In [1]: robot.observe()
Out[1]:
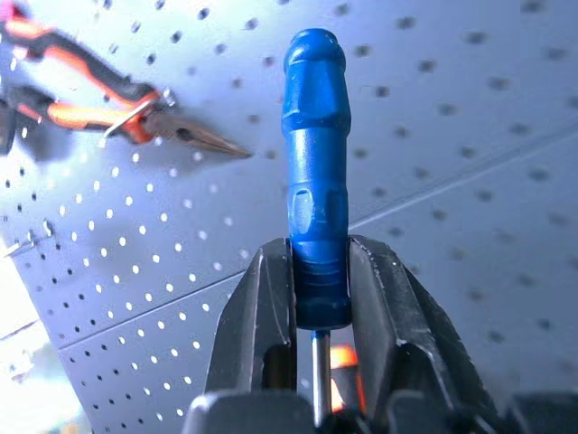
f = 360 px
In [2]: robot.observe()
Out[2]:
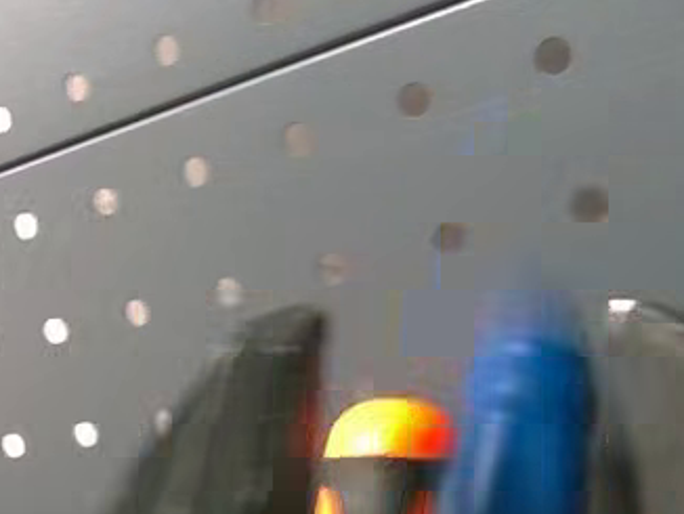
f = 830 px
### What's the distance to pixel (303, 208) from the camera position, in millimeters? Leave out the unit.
154

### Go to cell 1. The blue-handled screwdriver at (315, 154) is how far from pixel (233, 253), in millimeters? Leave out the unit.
156

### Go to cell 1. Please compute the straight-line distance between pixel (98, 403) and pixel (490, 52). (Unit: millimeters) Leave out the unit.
413

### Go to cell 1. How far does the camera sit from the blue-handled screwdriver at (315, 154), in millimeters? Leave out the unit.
98

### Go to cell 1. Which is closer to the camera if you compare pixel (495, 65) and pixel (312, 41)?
pixel (312, 41)

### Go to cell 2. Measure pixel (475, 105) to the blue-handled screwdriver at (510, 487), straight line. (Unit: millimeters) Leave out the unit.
62

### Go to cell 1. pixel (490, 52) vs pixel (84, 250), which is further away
pixel (84, 250)

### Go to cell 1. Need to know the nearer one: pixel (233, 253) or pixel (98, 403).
pixel (233, 253)

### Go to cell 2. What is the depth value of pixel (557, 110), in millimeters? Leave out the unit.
129

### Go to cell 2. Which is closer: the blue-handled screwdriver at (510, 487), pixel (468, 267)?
blue-handled screwdriver at (510, 487)

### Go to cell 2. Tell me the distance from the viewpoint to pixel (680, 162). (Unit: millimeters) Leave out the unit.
121

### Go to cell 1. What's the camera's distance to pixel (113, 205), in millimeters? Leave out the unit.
280

